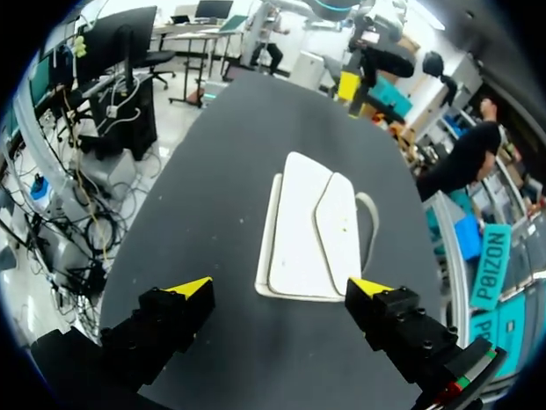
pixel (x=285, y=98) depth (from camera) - 51 centimeters
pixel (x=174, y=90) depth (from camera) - 165 centimeters
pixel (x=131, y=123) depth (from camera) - 81 centimeters
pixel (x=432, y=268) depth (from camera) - 35 centimeters
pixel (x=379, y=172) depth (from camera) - 46 centimeters
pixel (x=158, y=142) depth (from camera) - 120 centimeters
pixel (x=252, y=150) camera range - 34 centimeters
